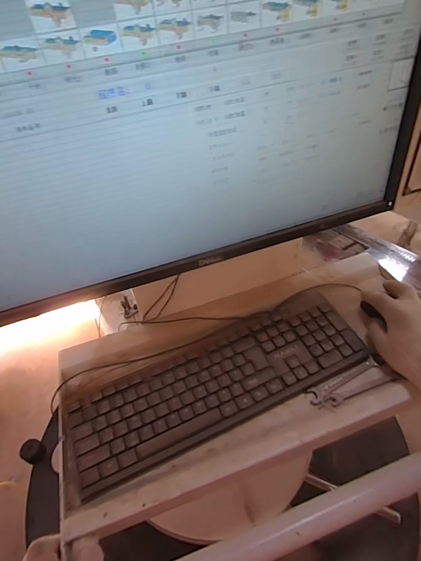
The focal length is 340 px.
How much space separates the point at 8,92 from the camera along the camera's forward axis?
24.6 centimetres

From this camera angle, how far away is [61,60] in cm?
24.6

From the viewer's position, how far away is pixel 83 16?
0.235 m

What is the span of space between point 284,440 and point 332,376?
0.117 metres

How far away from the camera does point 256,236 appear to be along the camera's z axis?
399 mm

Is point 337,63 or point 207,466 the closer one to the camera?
point 337,63

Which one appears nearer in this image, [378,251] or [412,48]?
[412,48]

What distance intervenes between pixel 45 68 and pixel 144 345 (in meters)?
0.402

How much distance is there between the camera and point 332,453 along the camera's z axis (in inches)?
24.68

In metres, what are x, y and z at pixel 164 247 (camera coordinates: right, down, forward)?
(-0.053, -0.037, 0.383)

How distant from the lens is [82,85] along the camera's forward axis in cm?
25.8

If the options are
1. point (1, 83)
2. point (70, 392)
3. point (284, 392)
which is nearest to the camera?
point (1, 83)

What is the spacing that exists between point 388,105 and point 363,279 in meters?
0.336

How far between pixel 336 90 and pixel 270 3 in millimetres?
102

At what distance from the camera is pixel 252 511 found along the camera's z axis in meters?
0.543

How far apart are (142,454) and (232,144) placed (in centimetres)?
37.8

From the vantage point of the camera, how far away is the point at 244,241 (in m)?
0.400

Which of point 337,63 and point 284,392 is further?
point 284,392

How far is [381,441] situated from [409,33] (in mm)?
628

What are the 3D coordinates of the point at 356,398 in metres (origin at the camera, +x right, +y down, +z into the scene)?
(0.198, 0.160, 0.455)

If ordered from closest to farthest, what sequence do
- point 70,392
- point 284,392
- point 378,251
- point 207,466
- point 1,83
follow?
point 1,83 → point 207,466 → point 284,392 → point 70,392 → point 378,251

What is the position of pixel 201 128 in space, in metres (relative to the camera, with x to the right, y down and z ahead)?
(-0.008, -0.139, 0.306)

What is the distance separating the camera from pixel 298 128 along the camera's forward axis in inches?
13.22
